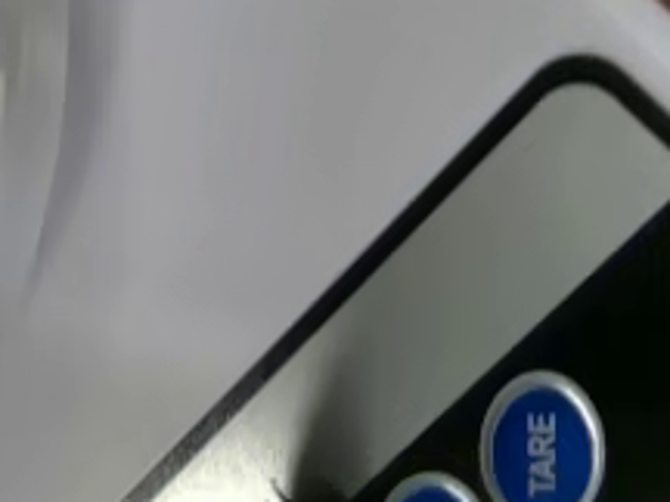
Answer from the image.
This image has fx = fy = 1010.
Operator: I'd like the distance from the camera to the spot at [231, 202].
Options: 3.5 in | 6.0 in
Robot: 3.5 in
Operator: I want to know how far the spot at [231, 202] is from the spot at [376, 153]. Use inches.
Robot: 0.5 in
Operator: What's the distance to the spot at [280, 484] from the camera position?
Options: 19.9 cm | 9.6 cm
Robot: 9.6 cm
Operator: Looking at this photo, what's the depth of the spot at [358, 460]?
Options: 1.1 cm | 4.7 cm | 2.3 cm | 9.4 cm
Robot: 9.4 cm
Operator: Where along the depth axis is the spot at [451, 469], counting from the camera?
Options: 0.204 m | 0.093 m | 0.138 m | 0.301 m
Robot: 0.093 m
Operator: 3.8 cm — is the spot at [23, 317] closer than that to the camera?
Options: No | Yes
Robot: No
